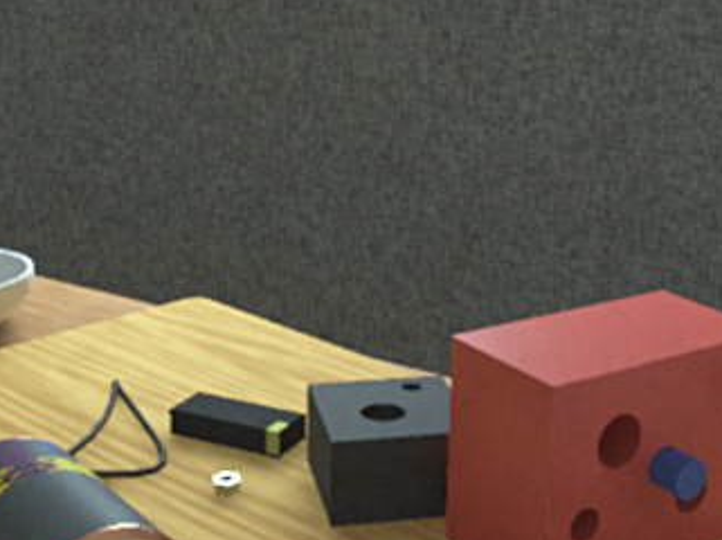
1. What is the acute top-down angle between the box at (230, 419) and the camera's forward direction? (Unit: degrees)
Roughly 63°
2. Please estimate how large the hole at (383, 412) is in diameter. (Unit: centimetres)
Roughly 2.4 cm
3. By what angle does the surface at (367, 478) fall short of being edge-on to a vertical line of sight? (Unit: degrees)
Roughly 0°
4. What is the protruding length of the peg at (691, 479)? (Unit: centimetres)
Roughly 1.8 cm
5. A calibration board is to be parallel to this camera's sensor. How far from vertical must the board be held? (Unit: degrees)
Roughly 17°
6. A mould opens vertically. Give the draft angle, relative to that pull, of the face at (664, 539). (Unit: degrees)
Roughly 0°
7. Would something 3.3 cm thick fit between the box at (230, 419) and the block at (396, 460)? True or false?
False
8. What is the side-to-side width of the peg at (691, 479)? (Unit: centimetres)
Roughly 2.0 cm
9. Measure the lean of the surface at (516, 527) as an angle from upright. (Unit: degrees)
Roughly 0°
